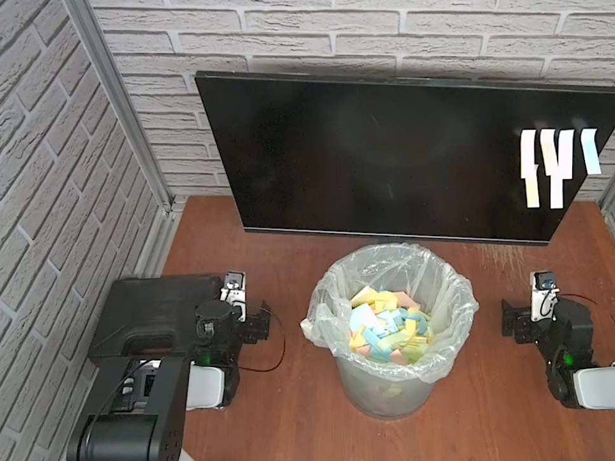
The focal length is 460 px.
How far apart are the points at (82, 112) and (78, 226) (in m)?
0.22
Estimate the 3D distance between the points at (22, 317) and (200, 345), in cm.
29.0
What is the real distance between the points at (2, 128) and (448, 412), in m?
0.88
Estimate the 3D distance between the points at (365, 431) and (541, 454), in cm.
32.0
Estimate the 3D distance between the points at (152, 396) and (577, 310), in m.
0.63
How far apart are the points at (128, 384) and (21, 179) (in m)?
0.43
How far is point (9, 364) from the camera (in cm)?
71.9
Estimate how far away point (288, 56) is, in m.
0.96
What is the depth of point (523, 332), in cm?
87.3
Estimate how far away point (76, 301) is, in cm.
88.7
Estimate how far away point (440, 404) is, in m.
0.89
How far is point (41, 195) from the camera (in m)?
0.78
